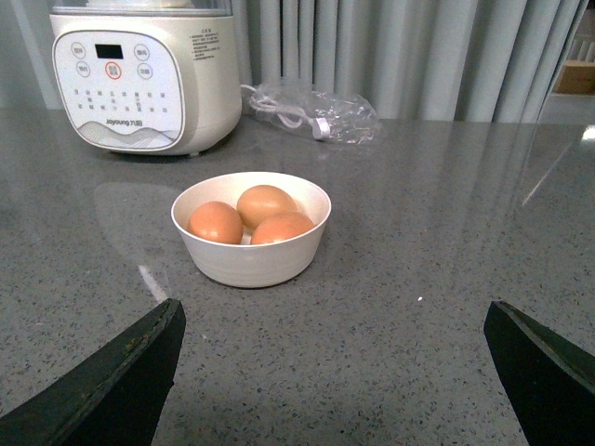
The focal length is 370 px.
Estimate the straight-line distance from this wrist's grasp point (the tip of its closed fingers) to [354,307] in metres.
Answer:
0.159

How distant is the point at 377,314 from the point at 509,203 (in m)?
0.244

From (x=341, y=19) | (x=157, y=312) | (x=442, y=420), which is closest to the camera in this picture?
(x=157, y=312)

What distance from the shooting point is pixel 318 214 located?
0.295 m

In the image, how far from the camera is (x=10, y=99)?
0.731 metres

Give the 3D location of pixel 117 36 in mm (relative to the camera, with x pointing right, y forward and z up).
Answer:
(-191, 387, 202)

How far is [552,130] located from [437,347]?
1.942ft

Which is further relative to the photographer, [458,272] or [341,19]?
[341,19]

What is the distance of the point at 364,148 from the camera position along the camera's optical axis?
1.775 feet

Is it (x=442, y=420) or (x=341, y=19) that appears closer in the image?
(x=442, y=420)

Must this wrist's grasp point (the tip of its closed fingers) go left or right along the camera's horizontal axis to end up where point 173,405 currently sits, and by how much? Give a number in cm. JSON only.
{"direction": "left", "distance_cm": 7.2}

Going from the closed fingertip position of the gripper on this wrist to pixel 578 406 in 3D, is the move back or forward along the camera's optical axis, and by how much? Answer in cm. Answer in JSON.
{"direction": "back", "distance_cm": 3.0}

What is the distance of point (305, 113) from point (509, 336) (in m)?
0.556

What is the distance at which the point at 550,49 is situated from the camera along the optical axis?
61.3cm

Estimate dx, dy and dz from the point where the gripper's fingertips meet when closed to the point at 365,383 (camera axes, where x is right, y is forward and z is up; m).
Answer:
(0.029, 0.102, -0.063)

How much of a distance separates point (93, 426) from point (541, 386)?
90 mm

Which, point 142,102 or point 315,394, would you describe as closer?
point 315,394

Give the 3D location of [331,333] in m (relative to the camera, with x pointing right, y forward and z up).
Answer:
(0.021, 0.233, -0.066)

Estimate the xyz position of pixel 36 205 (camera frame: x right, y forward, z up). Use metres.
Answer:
(-0.267, 0.374, 0.022)

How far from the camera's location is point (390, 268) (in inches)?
11.50

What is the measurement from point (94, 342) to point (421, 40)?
677 mm

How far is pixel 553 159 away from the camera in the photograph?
0.514 meters

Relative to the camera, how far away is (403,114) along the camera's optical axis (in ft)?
2.345

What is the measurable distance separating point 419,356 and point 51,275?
268mm

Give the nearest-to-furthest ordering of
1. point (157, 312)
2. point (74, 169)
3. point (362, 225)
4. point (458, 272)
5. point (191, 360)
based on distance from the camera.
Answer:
point (157, 312)
point (191, 360)
point (458, 272)
point (362, 225)
point (74, 169)

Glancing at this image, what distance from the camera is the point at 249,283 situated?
258 mm

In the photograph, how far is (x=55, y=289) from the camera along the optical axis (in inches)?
10.40
